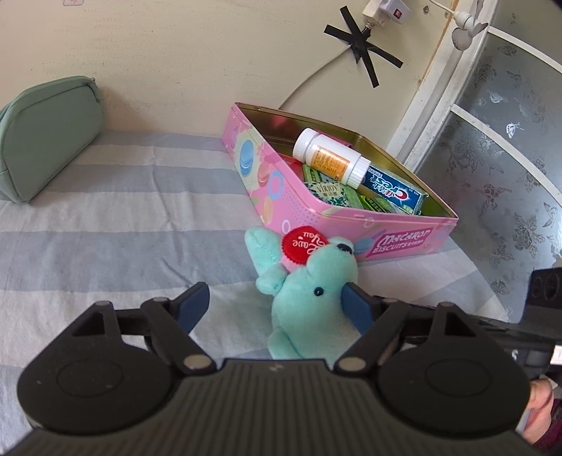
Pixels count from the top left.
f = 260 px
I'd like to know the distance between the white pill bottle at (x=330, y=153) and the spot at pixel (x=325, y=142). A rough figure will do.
Best guess: 19 millimetres.
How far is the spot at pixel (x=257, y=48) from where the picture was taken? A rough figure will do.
Depth: 352 millimetres.
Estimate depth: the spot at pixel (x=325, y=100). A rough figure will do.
476 millimetres.
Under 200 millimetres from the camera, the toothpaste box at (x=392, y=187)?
Nope.
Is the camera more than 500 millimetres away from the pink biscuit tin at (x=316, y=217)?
Nope.
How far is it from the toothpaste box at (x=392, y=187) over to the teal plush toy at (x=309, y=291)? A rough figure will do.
316 millimetres or so.
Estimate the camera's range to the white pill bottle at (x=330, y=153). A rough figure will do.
337 millimetres, roughly.
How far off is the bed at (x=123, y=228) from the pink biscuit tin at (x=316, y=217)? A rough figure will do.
About 166 millimetres, straight-line.
